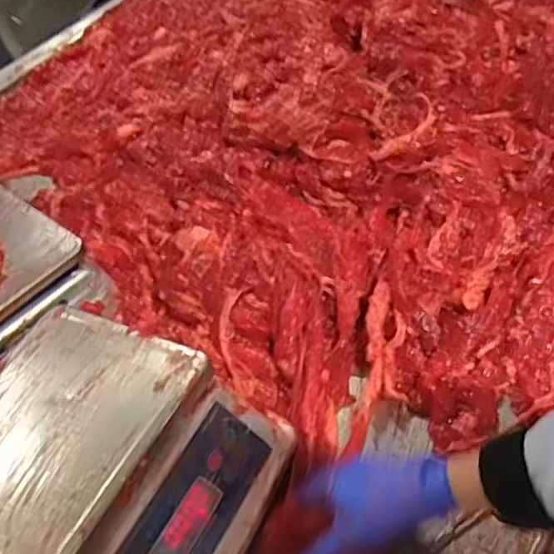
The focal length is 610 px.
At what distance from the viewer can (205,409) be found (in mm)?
524

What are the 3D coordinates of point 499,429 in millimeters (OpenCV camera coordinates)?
(222, 152, 574)

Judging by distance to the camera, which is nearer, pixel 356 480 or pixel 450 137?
pixel 356 480

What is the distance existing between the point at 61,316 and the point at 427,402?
36.1 centimetres

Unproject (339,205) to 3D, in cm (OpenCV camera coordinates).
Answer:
(7.6, -8.2, 72.0)

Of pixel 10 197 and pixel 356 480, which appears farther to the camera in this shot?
pixel 10 197

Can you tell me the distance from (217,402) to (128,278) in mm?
256

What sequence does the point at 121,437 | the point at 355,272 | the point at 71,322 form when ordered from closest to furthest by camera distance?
the point at 121,437 → the point at 71,322 → the point at 355,272

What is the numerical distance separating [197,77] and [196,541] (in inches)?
23.50

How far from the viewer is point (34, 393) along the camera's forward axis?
1.742ft

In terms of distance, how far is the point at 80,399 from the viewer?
1.701 feet

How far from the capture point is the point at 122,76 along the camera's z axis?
39.24 inches

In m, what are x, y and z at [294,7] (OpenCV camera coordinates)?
(0.030, -0.358, 0.860)

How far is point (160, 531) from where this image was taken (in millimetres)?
488

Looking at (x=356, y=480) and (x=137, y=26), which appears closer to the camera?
(x=356, y=480)

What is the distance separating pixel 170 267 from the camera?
2.305 ft

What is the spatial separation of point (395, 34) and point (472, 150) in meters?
0.184

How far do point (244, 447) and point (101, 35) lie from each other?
2.492 ft

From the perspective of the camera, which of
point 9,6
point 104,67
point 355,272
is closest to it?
point 355,272

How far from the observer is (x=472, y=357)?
2.029 ft

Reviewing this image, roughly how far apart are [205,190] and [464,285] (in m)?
0.313

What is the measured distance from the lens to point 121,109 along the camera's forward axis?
37.67 inches

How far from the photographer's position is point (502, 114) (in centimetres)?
72.3
